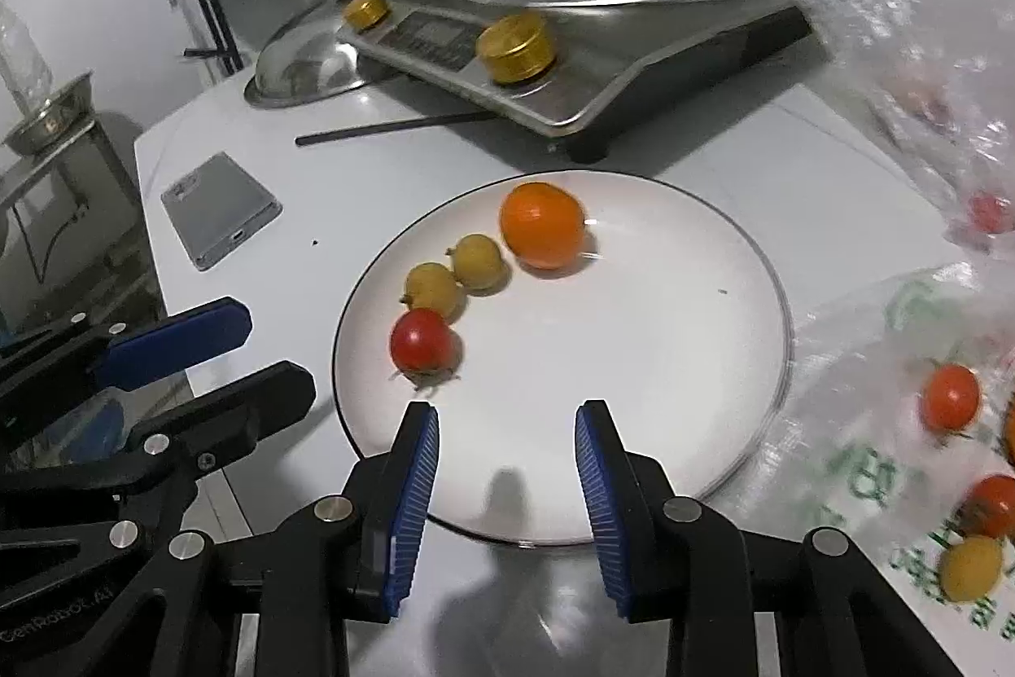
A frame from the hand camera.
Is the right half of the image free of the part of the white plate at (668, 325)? no
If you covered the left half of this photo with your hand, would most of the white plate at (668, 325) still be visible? yes
